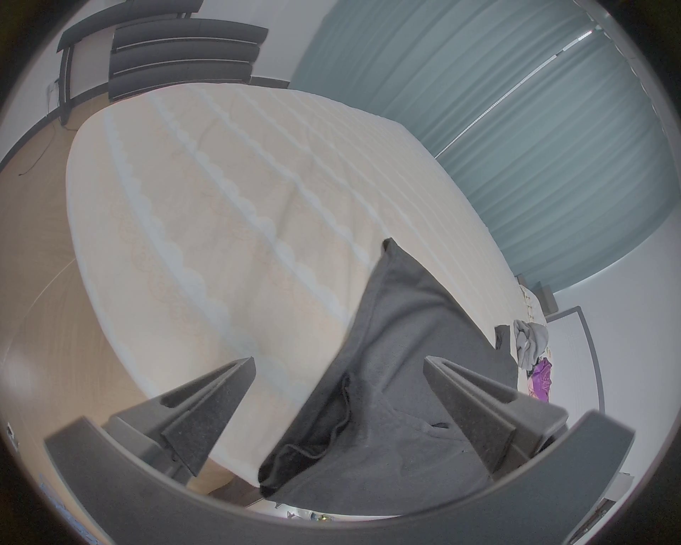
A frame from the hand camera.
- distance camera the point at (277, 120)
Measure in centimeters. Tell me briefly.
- 25.0 centimeters or so.
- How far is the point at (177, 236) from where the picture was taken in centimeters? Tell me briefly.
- The point at (177, 236) sits about 11.3 centimeters away.
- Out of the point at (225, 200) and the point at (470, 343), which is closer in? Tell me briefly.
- The nearer one is the point at (225, 200).
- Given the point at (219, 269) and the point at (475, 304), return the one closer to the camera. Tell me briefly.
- The point at (219, 269) is nearer.
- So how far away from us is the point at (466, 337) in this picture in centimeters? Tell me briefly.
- It's roughly 27.2 centimeters from the lens.
